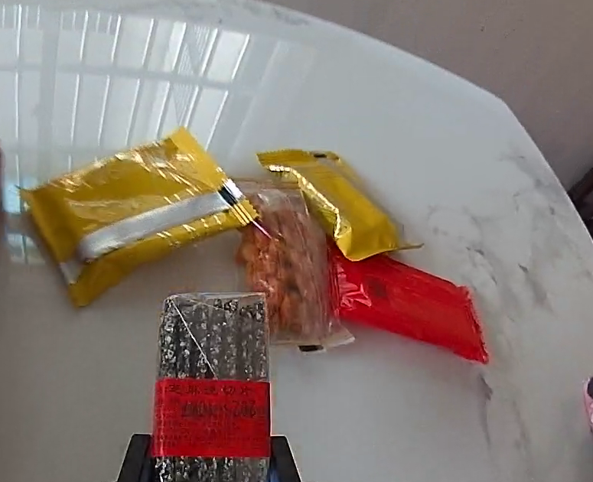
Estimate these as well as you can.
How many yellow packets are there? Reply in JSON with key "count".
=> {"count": 2}
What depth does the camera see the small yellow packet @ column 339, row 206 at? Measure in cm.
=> 27.2 centimeters.
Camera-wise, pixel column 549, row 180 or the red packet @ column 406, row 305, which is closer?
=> The red packet @ column 406, row 305.
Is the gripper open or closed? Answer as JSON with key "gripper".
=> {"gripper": "closed on an object"}
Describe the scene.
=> Several wrapped snack packets lie in a loose cluster on a shiny white marble-look table. There are yellow packets, a red one and a clear one with orange-brown pieces inside. In front of them, black gripper jaws hold a clear pack of dark, speckled slices with a red label.
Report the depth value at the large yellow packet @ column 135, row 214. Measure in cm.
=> 20.7 centimeters.
